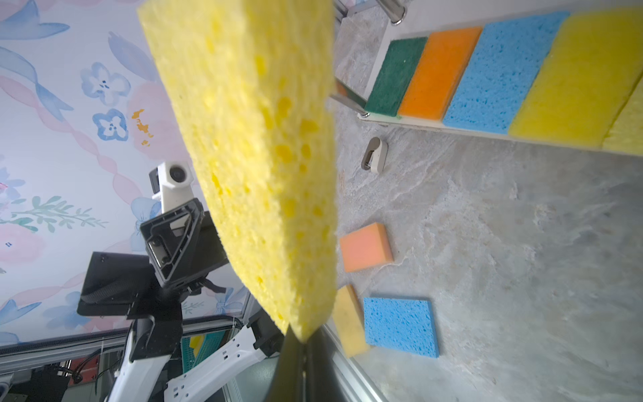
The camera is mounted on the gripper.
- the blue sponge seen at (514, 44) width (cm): 8.0
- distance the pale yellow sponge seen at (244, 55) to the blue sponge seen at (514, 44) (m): 0.370
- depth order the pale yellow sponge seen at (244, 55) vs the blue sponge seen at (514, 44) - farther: blue sponge
